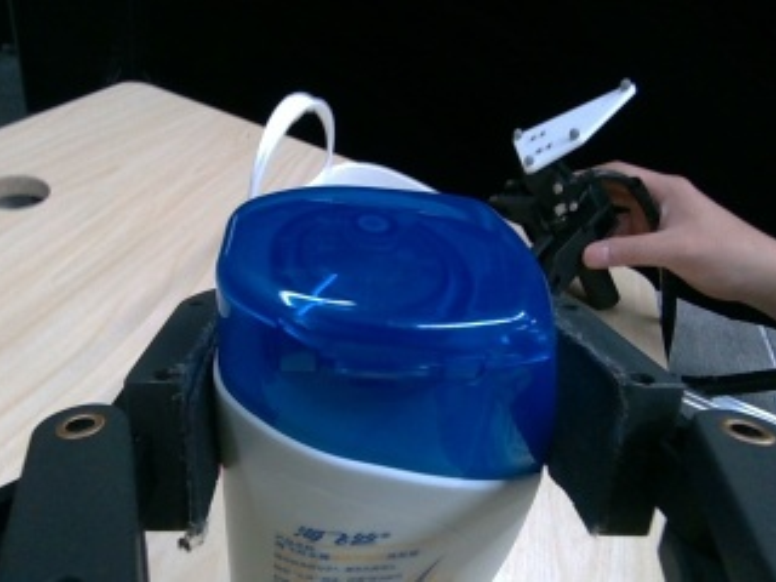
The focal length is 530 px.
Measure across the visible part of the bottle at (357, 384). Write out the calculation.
Actual size ≈ 5.0 cm
Opposite edges: (217, 384), (554, 384)
Size in the image = 554 - 217 = 337 px
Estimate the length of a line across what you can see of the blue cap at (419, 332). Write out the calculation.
Actual size ≈ 4.7 cm
Opposite edges: (222, 316), (553, 344)
Size in the image = √((553 - 222)² + (344 - 316)²) = 332 px
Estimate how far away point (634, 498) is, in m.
0.073
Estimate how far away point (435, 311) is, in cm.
7.0
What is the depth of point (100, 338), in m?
0.315
